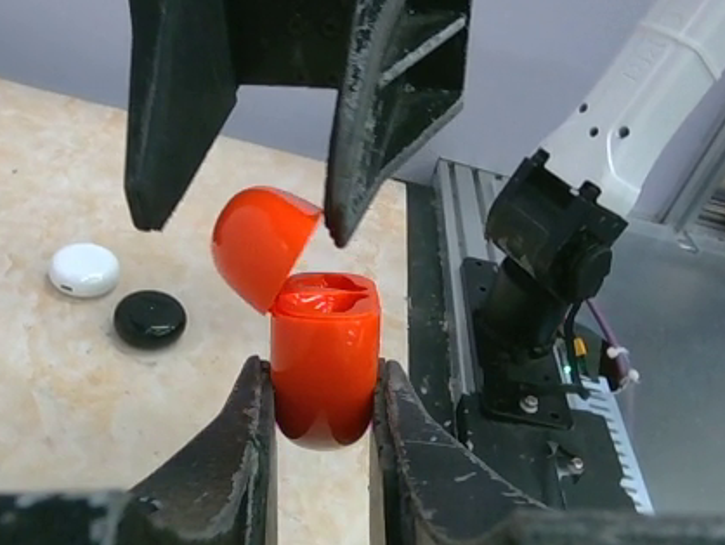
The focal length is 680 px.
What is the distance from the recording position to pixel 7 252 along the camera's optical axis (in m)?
0.493

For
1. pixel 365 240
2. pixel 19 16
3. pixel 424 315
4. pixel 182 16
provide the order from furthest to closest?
pixel 19 16 → pixel 365 240 → pixel 424 315 → pixel 182 16

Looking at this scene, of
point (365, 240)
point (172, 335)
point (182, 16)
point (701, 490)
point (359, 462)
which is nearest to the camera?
point (182, 16)

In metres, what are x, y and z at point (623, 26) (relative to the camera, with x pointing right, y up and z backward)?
(0.273, 0.258, -0.730)

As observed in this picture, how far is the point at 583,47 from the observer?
2.439 feet

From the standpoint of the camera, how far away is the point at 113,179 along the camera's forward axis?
608 millimetres

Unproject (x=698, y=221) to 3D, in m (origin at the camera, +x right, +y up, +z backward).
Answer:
(0.419, 0.064, -0.868)

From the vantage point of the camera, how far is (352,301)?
12.6cm

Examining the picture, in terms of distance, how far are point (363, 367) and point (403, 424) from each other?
1.7 centimetres

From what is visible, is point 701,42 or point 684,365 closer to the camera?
point 701,42

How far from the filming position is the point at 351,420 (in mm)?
123

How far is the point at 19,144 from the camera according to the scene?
613mm

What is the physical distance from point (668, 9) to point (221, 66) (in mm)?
366

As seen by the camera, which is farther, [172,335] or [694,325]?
[694,325]

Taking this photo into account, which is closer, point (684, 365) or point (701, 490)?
point (701, 490)

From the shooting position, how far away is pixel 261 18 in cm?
19.1

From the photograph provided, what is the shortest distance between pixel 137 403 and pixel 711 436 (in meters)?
0.438

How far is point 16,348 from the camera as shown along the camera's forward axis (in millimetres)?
424

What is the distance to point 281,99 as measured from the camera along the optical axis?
0.773 metres

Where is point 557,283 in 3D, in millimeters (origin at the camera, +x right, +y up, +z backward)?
(138, -8, -488)

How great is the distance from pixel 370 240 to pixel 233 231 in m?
0.524

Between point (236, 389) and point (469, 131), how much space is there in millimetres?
721

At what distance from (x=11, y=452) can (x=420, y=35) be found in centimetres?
32.7
